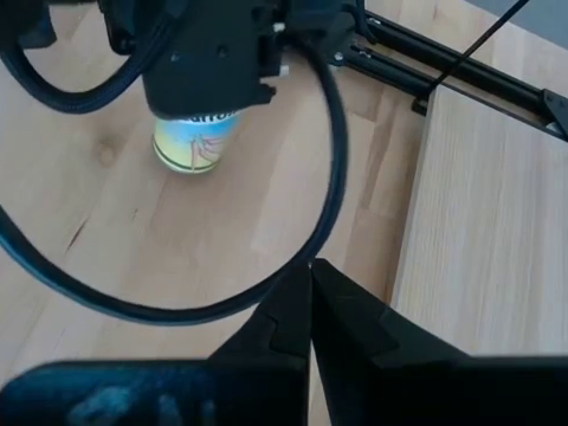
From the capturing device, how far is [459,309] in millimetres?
350

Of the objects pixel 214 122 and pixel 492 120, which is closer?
pixel 214 122

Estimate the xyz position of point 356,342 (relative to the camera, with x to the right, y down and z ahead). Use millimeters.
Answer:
(12, 21, 64)

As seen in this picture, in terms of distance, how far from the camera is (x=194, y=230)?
1.151 ft

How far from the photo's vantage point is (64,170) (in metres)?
0.334

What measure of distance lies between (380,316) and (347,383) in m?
0.014

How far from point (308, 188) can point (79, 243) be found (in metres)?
0.219

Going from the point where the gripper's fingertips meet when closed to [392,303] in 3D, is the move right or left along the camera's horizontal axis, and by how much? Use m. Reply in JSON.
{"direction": "right", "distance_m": 0.089}

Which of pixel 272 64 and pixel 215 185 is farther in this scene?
pixel 215 185

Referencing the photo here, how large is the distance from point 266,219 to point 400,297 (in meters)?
0.141

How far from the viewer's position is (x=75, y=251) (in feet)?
1.042

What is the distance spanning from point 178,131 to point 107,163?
0.301 feet

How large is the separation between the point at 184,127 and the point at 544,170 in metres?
0.387

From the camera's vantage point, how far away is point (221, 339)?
0.330m

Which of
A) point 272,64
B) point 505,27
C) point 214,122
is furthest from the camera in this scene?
point 505,27

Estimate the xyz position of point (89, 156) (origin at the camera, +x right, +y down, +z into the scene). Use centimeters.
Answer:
(-17.9, -5.2, 34.4)

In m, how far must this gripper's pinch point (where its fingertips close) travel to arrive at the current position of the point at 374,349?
0.051

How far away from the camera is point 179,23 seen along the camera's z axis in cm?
14.3

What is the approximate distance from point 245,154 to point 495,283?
0.270 m

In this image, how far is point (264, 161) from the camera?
390mm

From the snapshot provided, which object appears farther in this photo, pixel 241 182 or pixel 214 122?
pixel 241 182

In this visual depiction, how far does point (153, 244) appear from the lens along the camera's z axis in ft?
1.107

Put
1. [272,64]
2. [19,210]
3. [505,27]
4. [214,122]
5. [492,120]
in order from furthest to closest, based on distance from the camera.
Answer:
1. [505,27]
2. [492,120]
3. [19,210]
4. [214,122]
5. [272,64]

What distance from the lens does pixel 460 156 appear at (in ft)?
1.318

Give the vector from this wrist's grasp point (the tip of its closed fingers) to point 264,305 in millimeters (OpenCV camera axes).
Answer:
(-10, 0, -36)

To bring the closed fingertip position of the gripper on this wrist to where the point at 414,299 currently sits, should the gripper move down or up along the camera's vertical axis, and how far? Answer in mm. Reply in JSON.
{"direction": "down", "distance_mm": 59}

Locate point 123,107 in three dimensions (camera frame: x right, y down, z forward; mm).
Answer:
(-157, -103, 367)
